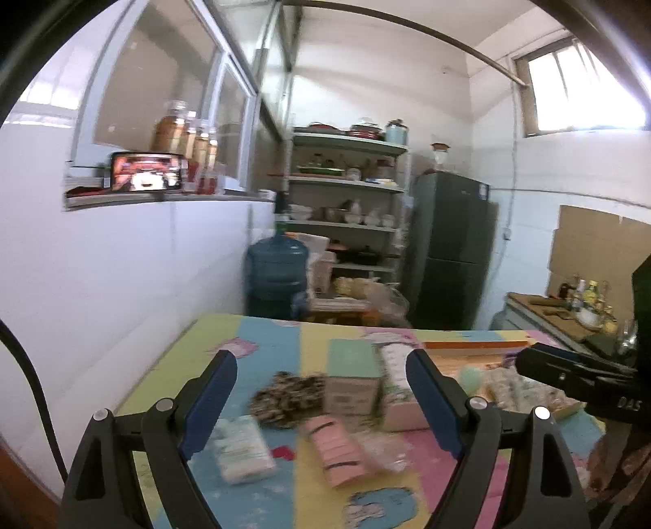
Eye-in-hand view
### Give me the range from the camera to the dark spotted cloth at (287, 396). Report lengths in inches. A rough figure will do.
11

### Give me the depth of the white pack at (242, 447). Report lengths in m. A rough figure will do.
0.20

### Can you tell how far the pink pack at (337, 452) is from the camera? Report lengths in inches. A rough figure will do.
9

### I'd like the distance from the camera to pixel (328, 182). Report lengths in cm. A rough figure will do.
197

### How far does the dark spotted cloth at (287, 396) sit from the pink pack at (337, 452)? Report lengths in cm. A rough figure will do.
10

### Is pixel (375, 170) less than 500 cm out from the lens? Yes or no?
Yes.

